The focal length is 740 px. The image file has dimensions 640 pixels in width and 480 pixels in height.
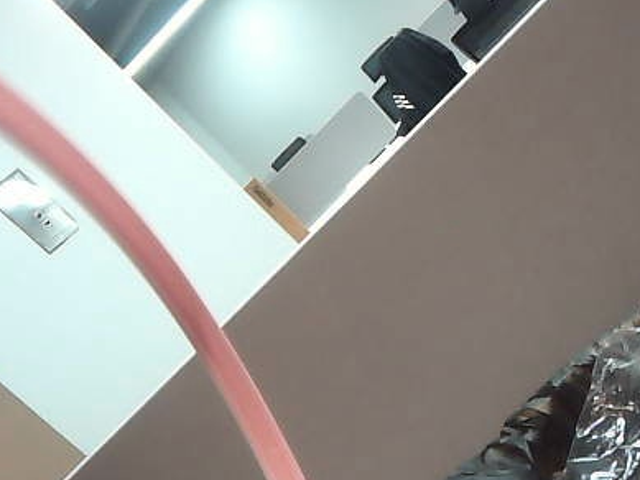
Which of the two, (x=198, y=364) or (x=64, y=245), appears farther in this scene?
(x=64, y=245)

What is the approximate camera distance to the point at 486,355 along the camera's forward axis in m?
0.616

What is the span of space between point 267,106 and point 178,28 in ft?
2.769

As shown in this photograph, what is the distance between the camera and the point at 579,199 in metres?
0.609

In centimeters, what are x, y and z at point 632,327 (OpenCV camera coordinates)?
(12.2, 3.4, 29.0)

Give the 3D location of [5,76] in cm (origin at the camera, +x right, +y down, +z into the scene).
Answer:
(-84.1, -43.5, 204.9)

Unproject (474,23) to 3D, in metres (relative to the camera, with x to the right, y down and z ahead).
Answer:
(0.645, -0.899, 3.219)

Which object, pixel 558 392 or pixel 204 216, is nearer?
pixel 558 392

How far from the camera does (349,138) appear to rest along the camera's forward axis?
403.1 cm

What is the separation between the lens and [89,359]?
184.7 cm

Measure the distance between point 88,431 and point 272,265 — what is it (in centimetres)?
76.6

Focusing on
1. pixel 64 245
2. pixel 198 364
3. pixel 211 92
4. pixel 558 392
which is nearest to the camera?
pixel 558 392

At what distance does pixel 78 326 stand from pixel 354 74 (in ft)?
13.084

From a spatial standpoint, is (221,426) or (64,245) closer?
(221,426)

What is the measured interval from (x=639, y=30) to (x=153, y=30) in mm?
5424

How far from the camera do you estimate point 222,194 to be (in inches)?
90.65

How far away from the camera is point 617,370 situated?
0.856 feet

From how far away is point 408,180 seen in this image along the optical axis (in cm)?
59.4

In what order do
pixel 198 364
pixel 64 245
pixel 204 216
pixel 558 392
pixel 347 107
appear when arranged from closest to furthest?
pixel 558 392 < pixel 198 364 < pixel 64 245 < pixel 204 216 < pixel 347 107

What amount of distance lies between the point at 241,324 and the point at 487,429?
0.228m

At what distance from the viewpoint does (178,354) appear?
1985 mm

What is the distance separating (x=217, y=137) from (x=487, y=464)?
5424 millimetres

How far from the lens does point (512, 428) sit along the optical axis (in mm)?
299
